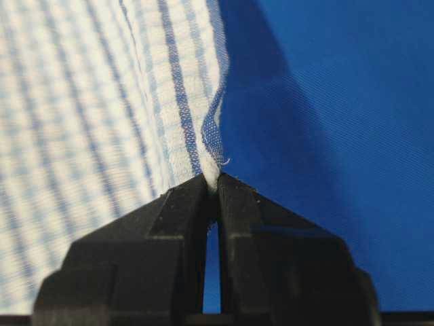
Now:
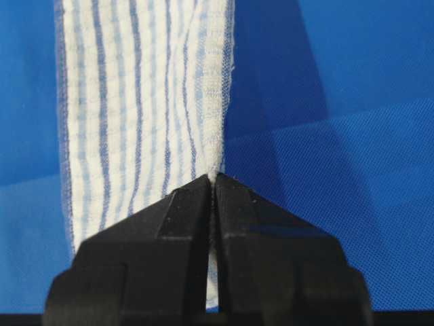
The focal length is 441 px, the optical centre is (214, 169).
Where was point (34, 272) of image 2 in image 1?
out of view
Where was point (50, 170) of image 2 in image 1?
out of view
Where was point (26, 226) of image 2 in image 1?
out of view
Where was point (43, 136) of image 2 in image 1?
out of view
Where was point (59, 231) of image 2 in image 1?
out of view
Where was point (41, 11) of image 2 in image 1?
out of view
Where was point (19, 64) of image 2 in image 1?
out of view
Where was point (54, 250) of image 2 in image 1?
out of view
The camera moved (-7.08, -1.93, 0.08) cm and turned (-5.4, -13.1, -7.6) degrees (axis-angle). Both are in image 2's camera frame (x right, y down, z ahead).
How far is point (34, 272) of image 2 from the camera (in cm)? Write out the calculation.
Match in image 1: out of view, so can't triangulate
Estimated depth ≈ 25.4 cm
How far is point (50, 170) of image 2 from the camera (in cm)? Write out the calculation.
Match in image 1: out of view, so can't triangulate
Estimated depth ≈ 26.9 cm
